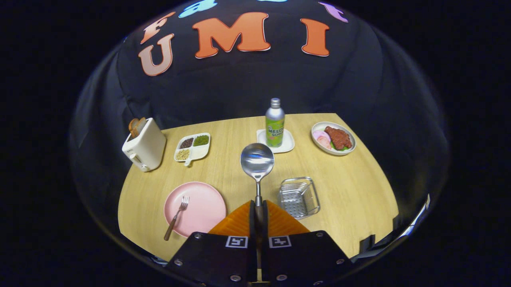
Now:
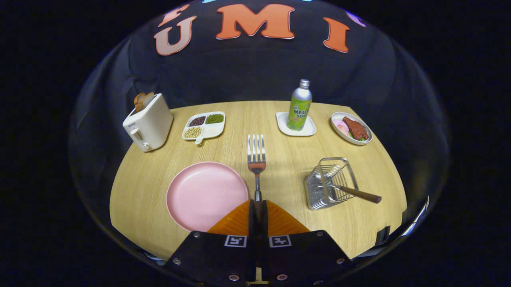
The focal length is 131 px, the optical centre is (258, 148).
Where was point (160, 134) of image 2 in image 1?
[155, 156]
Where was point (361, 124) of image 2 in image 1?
[344, 132]
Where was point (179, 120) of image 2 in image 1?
[171, 142]
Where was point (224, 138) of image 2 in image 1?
[209, 159]
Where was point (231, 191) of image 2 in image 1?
[214, 207]
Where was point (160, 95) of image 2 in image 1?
[151, 119]
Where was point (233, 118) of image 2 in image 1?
[218, 138]
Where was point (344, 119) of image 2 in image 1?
[326, 129]
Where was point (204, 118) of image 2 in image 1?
[192, 139]
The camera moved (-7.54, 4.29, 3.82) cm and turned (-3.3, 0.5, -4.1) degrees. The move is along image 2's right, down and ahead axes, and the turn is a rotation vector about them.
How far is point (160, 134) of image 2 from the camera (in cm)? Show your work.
Match in image 1: (155, 156)
Lens distortion: too large to triangulate
Depth ≈ 36.8 cm
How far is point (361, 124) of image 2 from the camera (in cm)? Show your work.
Match in image 1: (344, 132)
Lens distortion: too large to triangulate
Depth ≈ 44.7 cm
